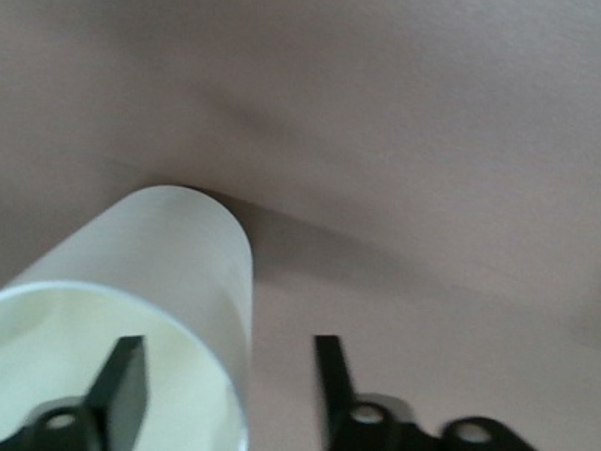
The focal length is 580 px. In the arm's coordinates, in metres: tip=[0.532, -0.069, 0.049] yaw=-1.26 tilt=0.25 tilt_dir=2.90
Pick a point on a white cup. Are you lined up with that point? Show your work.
White cup: pixel (158, 268)
Spot straight below the gripper: (252, 274)
Error right in the picture ~ -0.015 m
Error up in the picture ~ 0.035 m
Picture right, in the arm's axes = (cos(yaw), sin(yaw)) = (cos(-1.26), sin(-1.26)) = (0.306, -0.952)
Picture up, in the arm's axes = (-sin(yaw), cos(yaw)) = (0.952, 0.306)
Move = error right * picture right + error up * picture up = -0.015 * (0.306, -0.952) + 0.035 * (0.952, 0.306) = (0.029, 0.025) m
Target = tip + move = (0.532, -0.069) + (0.029, 0.025) = (0.561, -0.044) m
Length of the move = sqrt(0.029**2 + 0.025**2) = 0.038 m
Lined up (within 0.02 m)? 0.038 >= 0.02, so no
